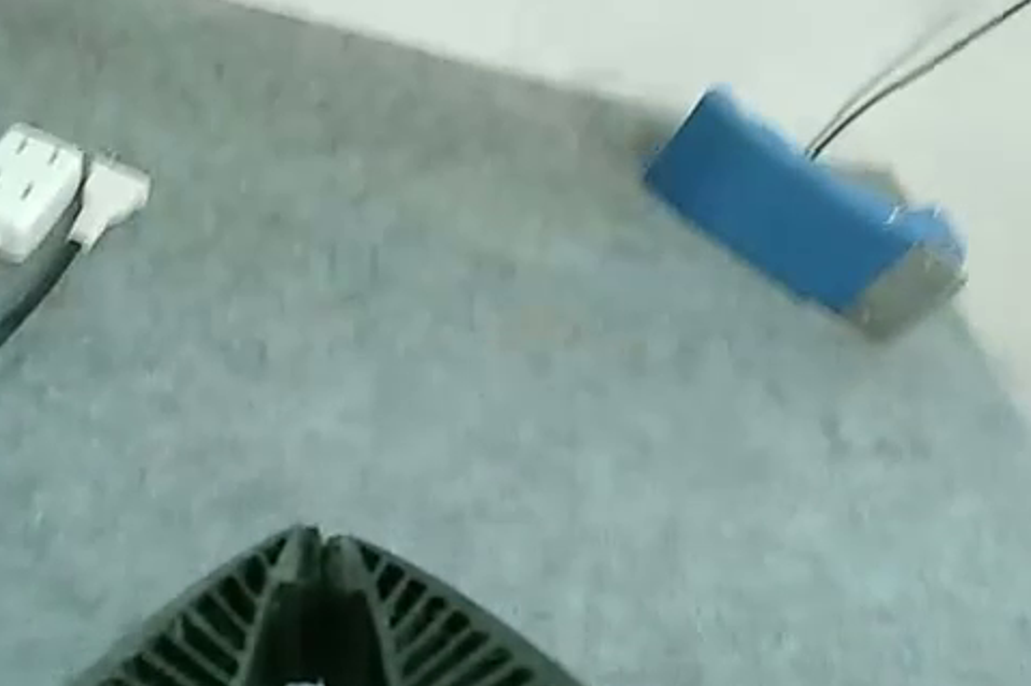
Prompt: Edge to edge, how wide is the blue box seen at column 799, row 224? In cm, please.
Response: 6.0 cm

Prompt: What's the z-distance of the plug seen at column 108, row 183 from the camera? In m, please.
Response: 0.367 m

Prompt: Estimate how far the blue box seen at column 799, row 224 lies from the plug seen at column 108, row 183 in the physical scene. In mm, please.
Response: 327 mm

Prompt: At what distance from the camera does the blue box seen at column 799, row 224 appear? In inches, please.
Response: 18.9 in

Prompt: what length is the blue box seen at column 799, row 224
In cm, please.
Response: 15.6 cm

